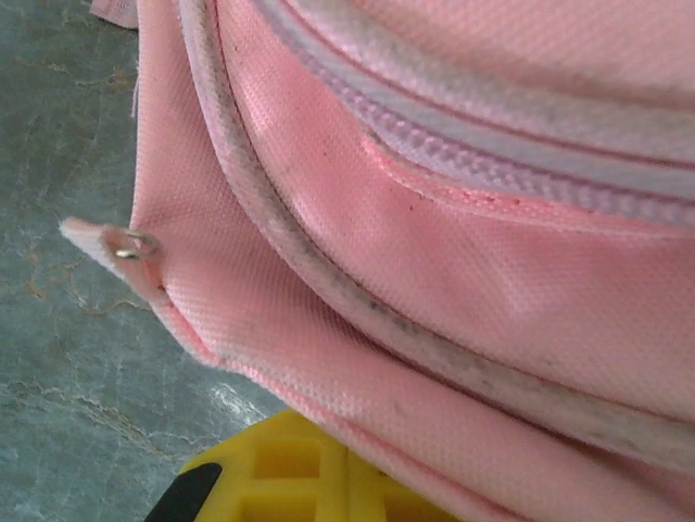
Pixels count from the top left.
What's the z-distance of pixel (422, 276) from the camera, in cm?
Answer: 6.1
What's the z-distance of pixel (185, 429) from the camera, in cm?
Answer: 15.3
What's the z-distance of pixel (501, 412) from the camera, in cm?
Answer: 5.9
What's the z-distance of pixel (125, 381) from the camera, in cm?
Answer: 16.4
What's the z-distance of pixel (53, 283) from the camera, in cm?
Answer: 18.4
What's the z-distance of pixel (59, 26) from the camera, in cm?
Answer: 21.6
